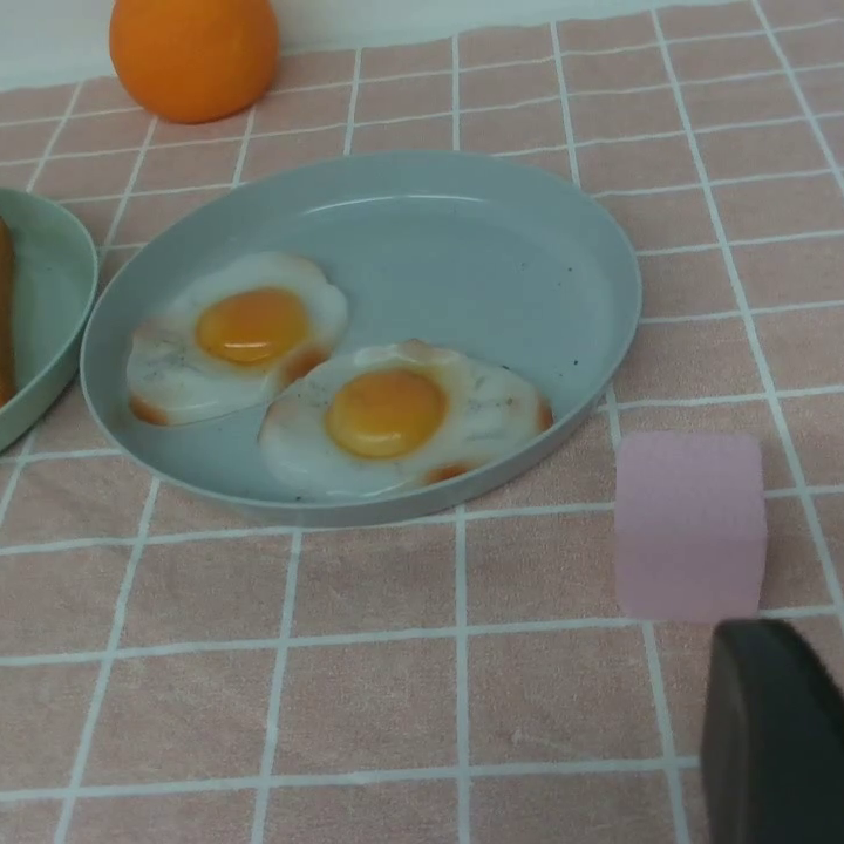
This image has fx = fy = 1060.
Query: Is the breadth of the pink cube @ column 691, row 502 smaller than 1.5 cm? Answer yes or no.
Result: no
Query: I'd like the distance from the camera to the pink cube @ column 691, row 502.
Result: around 26 cm
